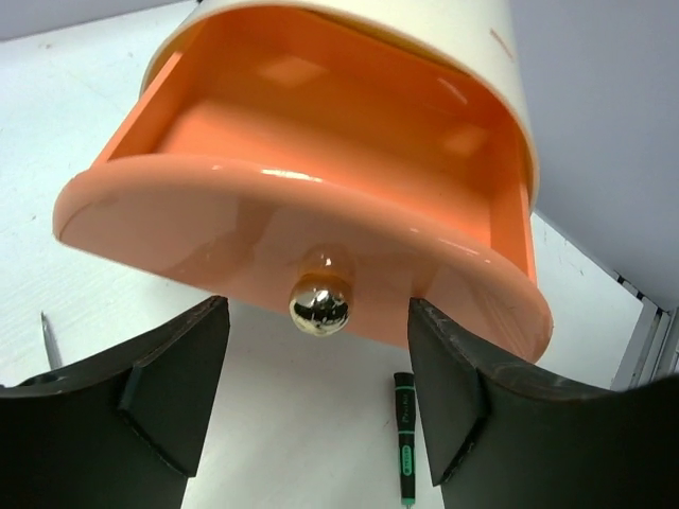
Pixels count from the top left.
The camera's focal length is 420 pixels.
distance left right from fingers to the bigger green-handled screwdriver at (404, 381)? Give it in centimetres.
It comes to 6.7 centimetres to the right.
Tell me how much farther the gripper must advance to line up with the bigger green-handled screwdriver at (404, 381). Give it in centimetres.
The bigger green-handled screwdriver at (404, 381): 6.2 centimetres.
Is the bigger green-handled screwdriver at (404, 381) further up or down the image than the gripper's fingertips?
The bigger green-handled screwdriver at (404, 381) is further down in the image.
